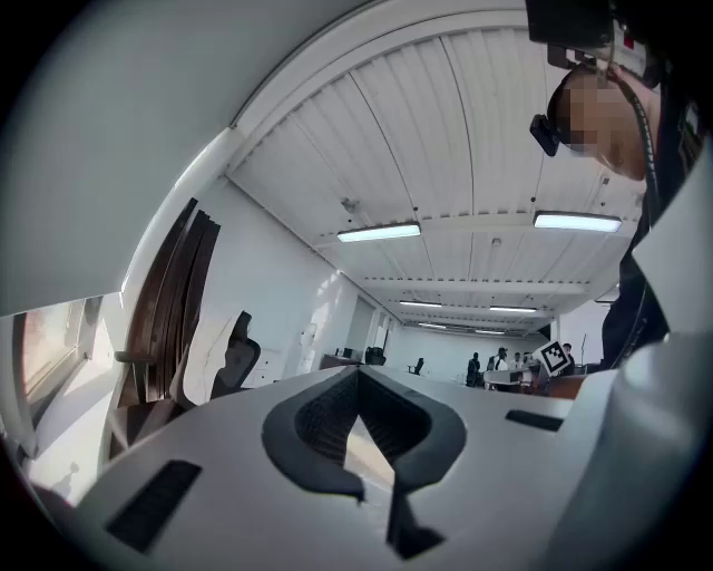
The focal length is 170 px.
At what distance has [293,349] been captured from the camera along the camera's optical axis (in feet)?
10.107

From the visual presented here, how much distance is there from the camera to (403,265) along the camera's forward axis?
349.9cm

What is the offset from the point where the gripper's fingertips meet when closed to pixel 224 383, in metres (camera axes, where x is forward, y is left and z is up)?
(0.642, 0.748, -0.506)

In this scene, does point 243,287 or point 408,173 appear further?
point 243,287

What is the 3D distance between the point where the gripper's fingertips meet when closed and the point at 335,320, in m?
4.158

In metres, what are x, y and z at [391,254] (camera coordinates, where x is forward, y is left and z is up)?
(3.217, -0.740, 0.605)

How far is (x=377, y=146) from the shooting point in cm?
140.5

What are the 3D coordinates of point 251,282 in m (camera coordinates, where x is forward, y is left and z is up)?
(2.438, 1.616, 0.049)

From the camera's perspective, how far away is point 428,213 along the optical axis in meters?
2.031

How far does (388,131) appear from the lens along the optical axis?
4.013 ft

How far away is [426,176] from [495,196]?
0.833 meters

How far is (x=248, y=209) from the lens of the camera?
2.313 m

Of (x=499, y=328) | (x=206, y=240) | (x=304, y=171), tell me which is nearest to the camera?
(x=206, y=240)

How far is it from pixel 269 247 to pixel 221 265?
860mm

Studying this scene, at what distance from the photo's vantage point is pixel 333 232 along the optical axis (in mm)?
3019

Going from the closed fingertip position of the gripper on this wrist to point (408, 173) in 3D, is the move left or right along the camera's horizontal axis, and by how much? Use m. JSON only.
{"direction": "right", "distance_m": 0.585}

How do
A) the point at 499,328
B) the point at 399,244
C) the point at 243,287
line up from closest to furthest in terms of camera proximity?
1. the point at 243,287
2. the point at 399,244
3. the point at 499,328

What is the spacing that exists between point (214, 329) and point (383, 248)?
283.3 cm

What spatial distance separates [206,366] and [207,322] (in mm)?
256

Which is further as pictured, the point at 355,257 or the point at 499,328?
the point at 499,328

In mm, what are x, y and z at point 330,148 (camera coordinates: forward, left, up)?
(1537, 253, 1492)

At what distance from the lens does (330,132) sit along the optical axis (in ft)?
4.437

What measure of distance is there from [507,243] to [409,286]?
2320mm

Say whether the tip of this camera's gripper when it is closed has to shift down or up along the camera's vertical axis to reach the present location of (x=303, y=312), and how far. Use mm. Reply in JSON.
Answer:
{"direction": "down", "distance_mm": 496}

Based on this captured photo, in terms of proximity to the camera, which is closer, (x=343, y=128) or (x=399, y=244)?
(x=343, y=128)

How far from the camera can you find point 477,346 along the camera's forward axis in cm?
478.8

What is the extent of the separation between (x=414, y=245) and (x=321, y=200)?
1690mm
